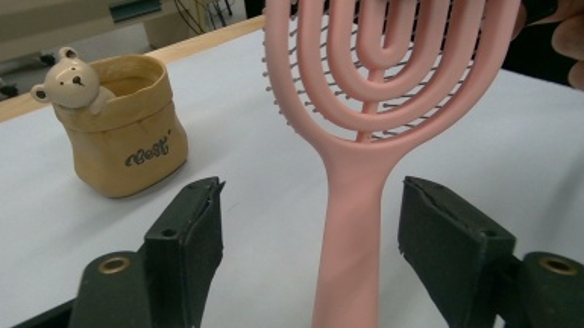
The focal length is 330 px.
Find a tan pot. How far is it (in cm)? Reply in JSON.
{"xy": [128, 140], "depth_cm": 21.9}
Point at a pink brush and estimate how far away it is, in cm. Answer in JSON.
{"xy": [411, 76], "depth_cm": 9.5}
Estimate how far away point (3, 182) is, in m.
0.262
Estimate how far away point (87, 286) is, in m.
0.060
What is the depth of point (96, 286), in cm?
6.0
